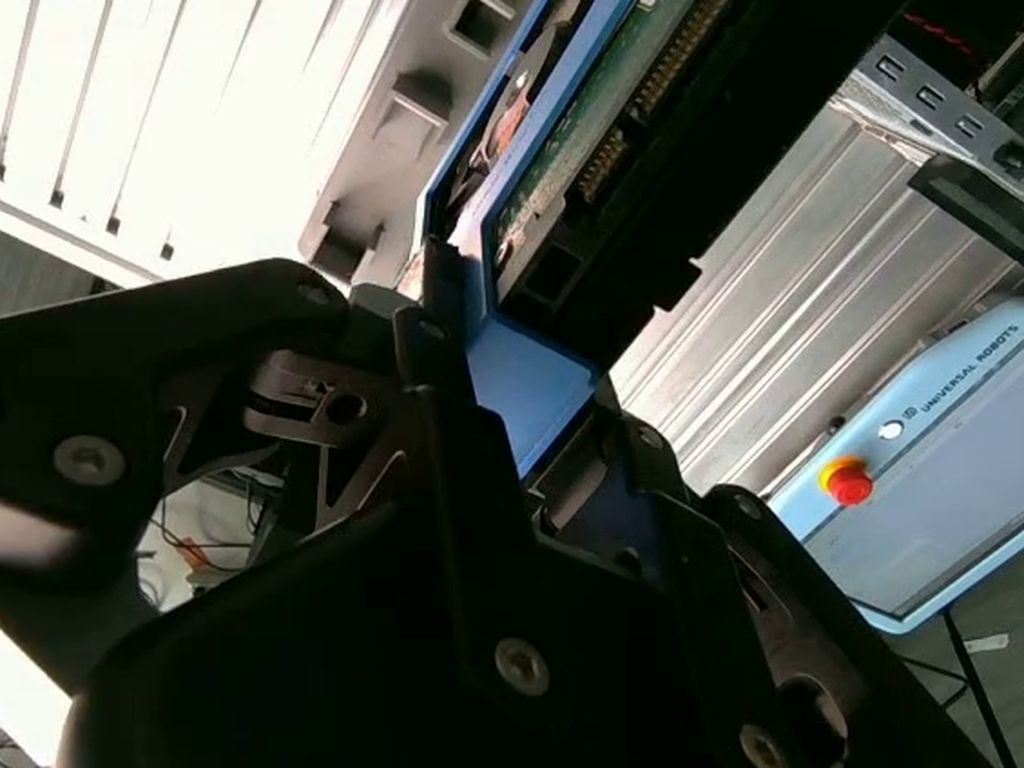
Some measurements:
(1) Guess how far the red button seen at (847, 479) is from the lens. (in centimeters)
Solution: approximately 52.8 cm
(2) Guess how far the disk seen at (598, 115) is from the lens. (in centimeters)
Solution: approximately 12.4 cm
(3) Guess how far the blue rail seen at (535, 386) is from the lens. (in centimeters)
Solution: approximately 12.9 cm
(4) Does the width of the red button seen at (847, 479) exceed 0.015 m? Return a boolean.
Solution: true
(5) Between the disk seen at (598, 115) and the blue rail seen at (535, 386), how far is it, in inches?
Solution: approximately 1.9 in
